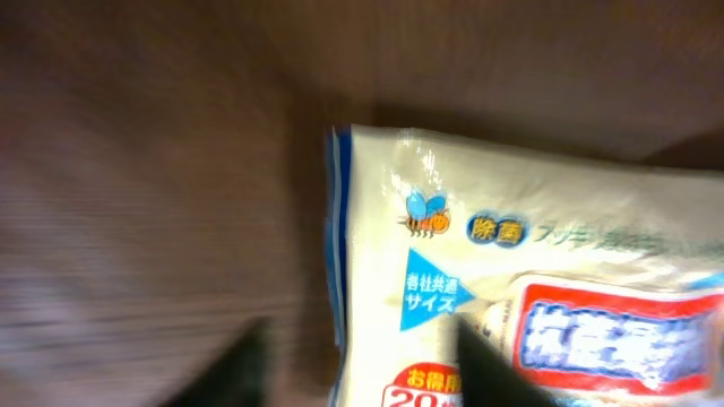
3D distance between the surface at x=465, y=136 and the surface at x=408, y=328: 8 cm
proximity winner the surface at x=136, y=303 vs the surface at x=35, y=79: the surface at x=35, y=79
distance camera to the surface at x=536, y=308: 14 cm
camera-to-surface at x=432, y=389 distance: 15 cm
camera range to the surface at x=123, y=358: 15 cm
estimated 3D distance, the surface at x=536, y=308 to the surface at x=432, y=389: 5 cm
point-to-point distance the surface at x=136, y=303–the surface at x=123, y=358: 3 cm
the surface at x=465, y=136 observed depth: 14 cm
